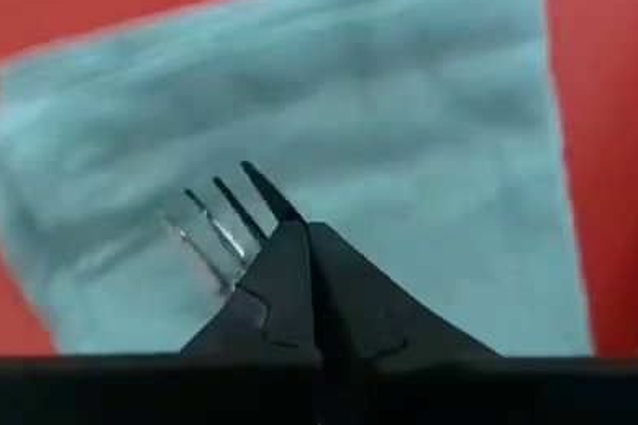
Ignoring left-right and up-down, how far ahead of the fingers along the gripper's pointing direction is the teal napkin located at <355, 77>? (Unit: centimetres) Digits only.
1.2

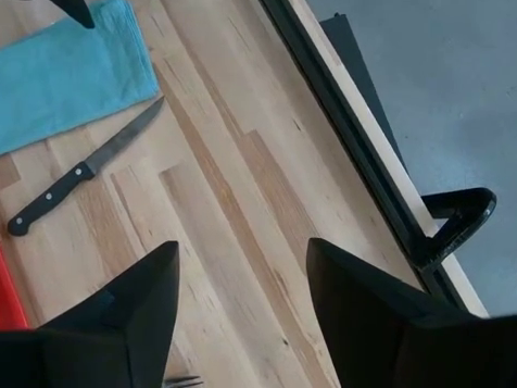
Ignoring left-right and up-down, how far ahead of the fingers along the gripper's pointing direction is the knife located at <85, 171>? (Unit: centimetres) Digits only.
25.4

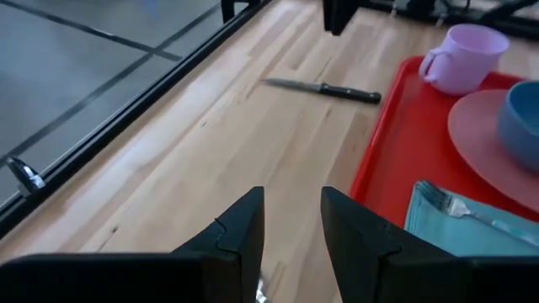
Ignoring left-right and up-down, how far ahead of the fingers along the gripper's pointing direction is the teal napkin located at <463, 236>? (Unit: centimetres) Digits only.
16.6

